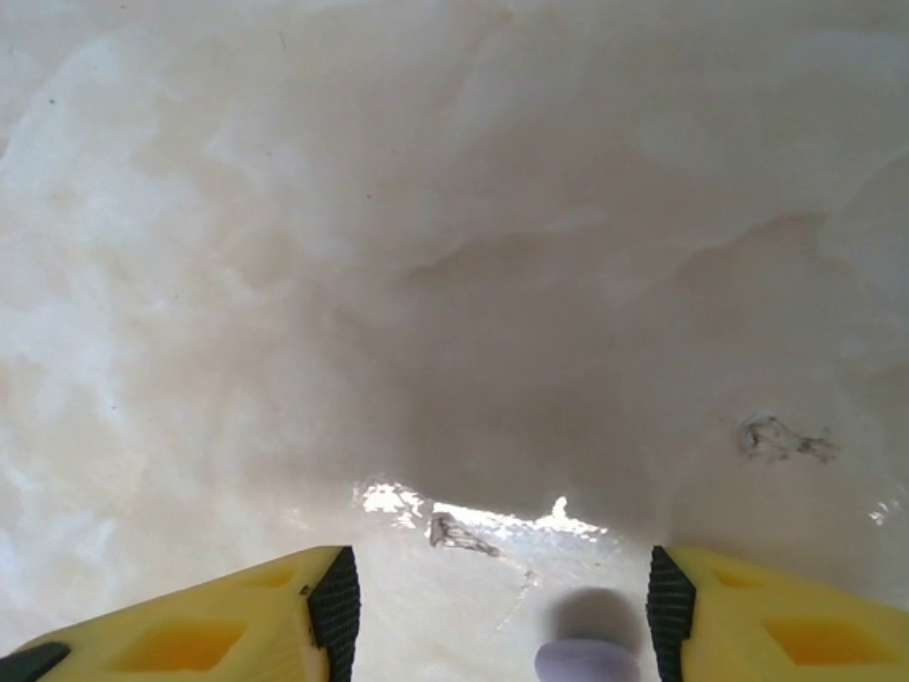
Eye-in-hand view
To aim the TCP right at the lilac earbud, is that up or down in the image?
=> Move the hand down.
Do I correct left or right to get aligned with the lilac earbud?
=> It's right for the lilac earbud.
Looking at this photo, what's the depth of the lilac earbud? A rough figure will do.
=> Looks like 0.10 meters.
